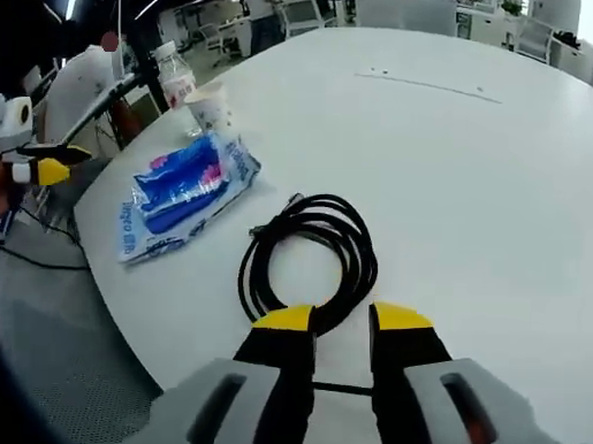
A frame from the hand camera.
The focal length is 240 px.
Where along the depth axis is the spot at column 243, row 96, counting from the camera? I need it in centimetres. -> about 46.3 cm
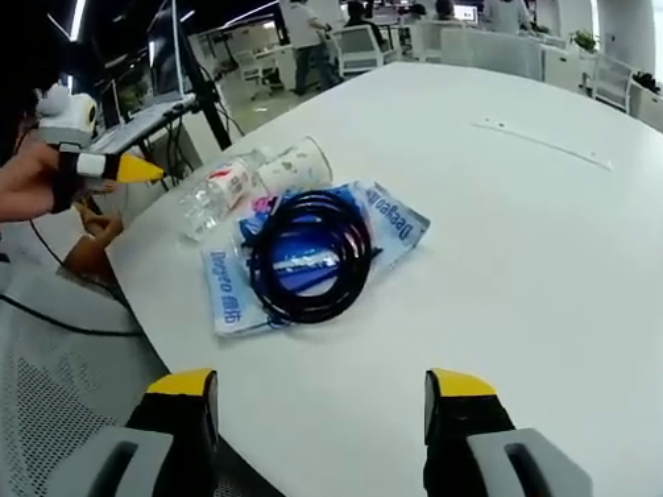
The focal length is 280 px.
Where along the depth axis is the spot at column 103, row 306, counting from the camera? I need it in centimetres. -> about 25.3 cm
